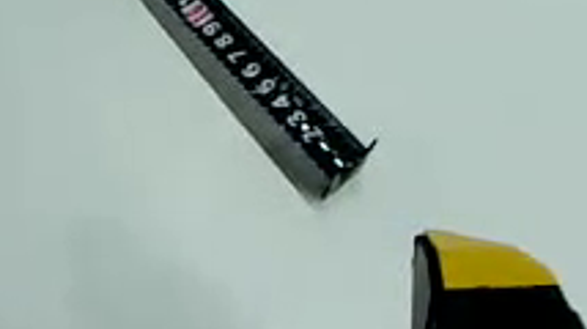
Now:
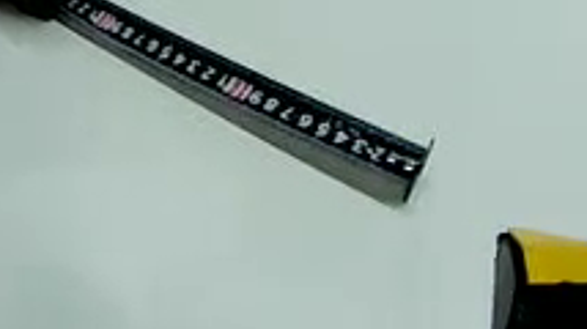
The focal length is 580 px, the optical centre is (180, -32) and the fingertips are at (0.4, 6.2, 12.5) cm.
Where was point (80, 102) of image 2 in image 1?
out of view
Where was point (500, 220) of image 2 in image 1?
[426, 223]
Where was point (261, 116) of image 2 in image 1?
[208, 52]
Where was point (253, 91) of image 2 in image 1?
[211, 21]
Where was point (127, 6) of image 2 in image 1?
out of view
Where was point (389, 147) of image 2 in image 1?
[327, 131]
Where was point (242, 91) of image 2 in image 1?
[200, 18]
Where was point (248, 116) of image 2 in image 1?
[195, 47]
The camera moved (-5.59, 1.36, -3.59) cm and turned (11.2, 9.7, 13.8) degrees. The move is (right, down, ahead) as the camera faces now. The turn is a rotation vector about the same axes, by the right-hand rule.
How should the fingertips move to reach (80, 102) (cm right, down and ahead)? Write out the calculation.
Same point in image 1: out of view, so can't triangulate
Estimated depth: about 31.1 cm
Right of the camera: about -5.5 cm
Down from the camera: about 7.4 cm
Offset = (right, down, depth) - fingertips = (-5.5, 7.4, 31.1) - (0.4, 6.2, 12.5) = (-5.9, 1.2, 18.6) cm
Is that point where the fingertips would close? no
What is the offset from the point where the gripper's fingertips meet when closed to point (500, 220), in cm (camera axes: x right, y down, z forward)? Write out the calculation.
Same point in image 1: (426, 223)
Lens distortion: too large to triangulate
Estimated depth: about 22.3 cm
Right of the camera: about 15.0 cm
Down from the camera: about 11.8 cm
Offset = (right, down, depth) - fingertips = (15.0, 11.8, 22.3) - (0.4, 6.2, 12.5) = (14.6, 5.6, 9.8) cm
Is that point where the fingertips would close? no
